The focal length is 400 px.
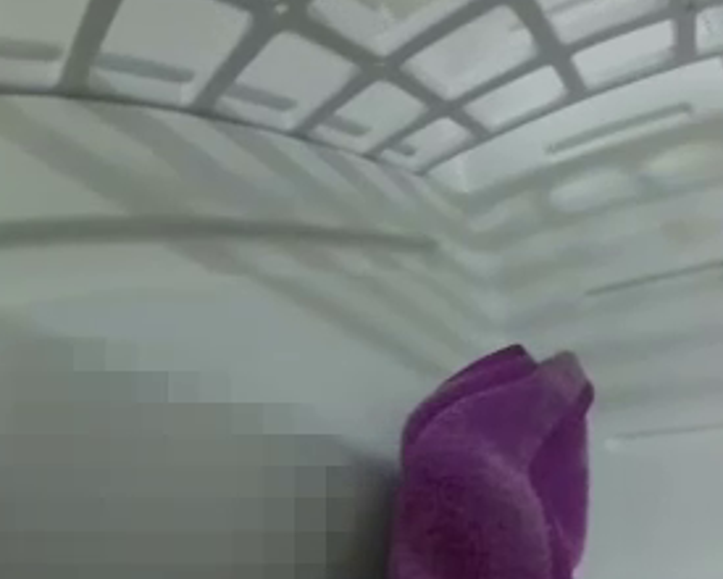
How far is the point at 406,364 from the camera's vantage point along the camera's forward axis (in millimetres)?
125

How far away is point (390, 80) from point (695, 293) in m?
0.118

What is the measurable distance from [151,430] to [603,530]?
0.165 meters

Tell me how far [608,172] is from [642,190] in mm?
14

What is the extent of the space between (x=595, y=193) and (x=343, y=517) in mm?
138

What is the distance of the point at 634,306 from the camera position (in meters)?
0.122

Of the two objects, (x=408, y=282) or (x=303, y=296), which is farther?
(x=408, y=282)

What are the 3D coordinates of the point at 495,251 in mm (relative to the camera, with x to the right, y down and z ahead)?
(54, -17, 160)

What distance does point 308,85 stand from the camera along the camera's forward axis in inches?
3.94

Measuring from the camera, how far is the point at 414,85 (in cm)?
10.5

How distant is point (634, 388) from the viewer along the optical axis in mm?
121

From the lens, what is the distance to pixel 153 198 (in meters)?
0.086

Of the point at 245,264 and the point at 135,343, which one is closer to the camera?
the point at 135,343

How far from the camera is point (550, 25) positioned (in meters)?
0.084

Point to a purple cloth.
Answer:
(490, 509)

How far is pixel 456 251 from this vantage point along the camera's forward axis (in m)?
0.163

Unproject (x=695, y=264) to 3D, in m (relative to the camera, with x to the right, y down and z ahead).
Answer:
(0.112, -0.015, 0.108)

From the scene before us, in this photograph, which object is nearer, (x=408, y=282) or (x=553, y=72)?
(x=553, y=72)
